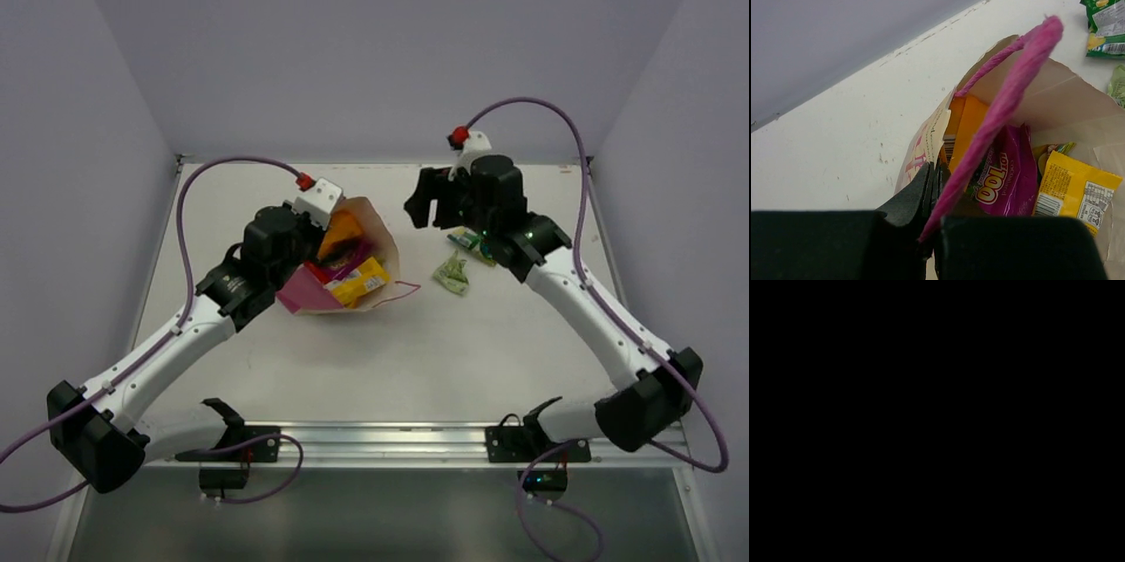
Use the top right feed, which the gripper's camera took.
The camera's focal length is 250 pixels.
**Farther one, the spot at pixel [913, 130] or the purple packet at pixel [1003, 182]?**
The farther one is the spot at pixel [913, 130].

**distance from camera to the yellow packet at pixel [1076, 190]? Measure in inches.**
I'd say 8.8 inches.

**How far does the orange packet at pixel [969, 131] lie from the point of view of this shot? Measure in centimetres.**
About 25.3 centimetres.

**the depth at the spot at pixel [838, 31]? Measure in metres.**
0.526 metres.

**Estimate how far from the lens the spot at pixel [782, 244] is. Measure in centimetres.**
About 3.1 centimetres.

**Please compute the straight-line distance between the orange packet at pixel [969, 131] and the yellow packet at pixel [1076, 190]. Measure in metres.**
Just about 0.117 metres.

